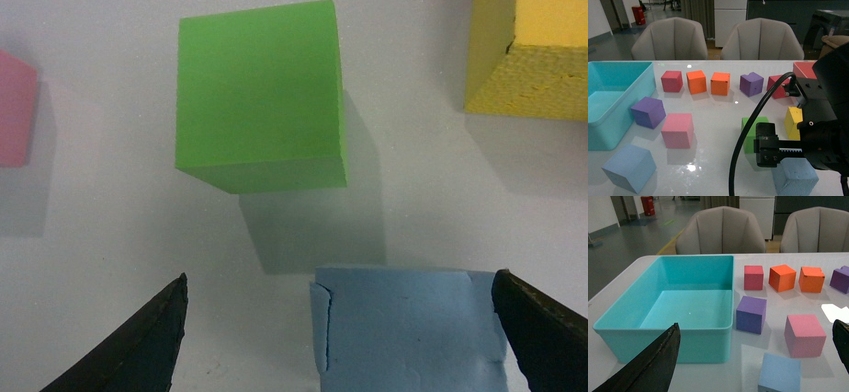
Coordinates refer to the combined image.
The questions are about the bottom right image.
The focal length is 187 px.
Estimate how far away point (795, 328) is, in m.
0.361
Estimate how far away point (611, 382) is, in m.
0.063
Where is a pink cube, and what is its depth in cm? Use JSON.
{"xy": [804, 335], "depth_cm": 34.6}
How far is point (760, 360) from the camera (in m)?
0.373
